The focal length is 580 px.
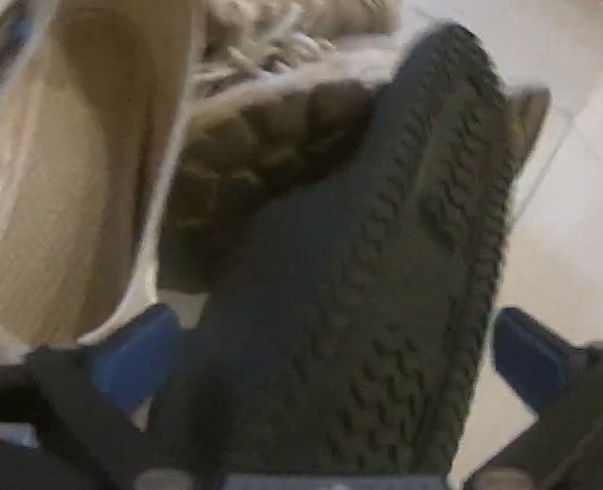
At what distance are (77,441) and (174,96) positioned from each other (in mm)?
141

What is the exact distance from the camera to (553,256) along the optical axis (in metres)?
0.423

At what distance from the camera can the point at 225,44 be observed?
254 millimetres

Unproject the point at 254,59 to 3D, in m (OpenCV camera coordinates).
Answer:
(-0.022, -0.085, 0.256)

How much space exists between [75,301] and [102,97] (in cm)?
7.7

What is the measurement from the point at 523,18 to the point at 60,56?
72.9 centimetres

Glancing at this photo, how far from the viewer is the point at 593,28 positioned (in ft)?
3.271

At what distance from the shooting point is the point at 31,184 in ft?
0.608

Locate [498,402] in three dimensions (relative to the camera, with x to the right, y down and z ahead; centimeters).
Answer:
(11.1, 9.2, 30.8)

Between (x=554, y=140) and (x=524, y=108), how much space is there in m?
0.280

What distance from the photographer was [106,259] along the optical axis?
196 millimetres

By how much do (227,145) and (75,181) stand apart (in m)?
0.057

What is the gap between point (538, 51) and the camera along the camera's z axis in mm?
694

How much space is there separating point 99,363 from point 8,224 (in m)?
0.100

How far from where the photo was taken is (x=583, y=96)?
2.262ft

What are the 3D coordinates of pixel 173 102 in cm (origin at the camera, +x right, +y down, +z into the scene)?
(-4.5, -4.8, 19.1)

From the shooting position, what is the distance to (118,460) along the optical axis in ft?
0.224

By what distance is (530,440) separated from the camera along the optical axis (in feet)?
0.229
